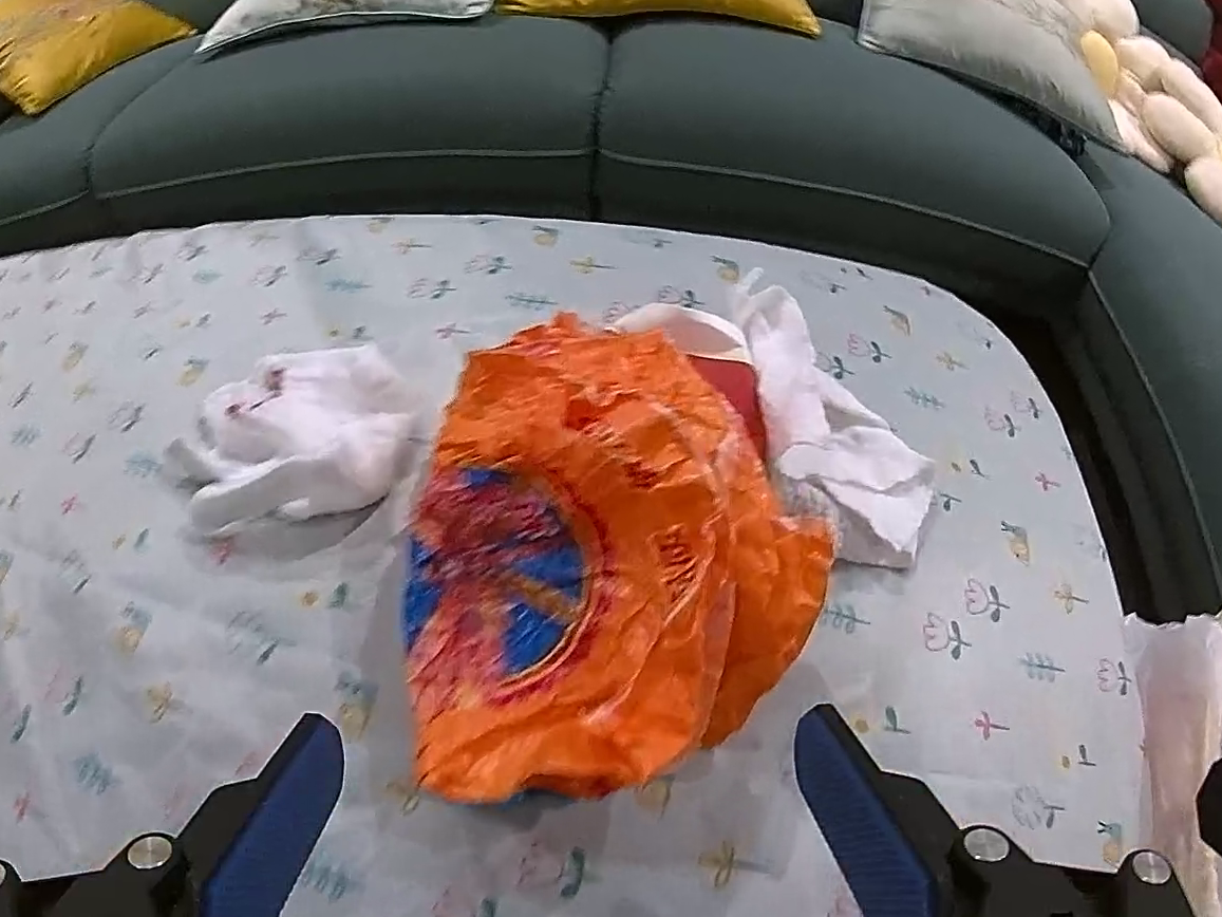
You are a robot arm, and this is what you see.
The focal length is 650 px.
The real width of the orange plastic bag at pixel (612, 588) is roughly 0.12 m.
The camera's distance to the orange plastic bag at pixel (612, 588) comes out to 0.16 m.
